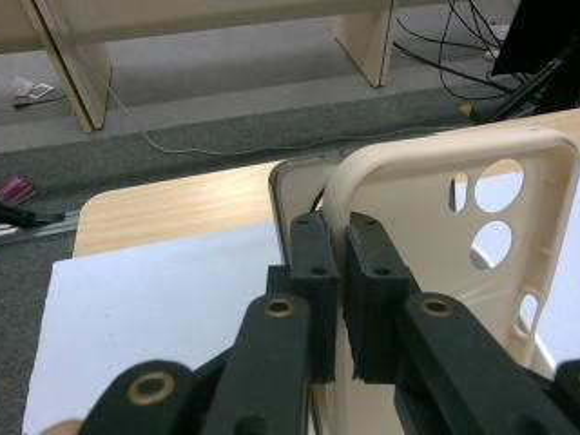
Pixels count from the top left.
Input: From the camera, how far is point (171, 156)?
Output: It's roughly 147.2 centimetres from the lens.
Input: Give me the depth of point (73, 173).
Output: That's 142.9 centimetres.
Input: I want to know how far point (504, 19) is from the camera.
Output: It's roughly 177.9 centimetres from the lens.
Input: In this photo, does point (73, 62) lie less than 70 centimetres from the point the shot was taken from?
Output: no
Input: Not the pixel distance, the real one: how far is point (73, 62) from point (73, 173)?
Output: Close to 40.1 centimetres.
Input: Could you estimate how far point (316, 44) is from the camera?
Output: 203.9 centimetres or so.
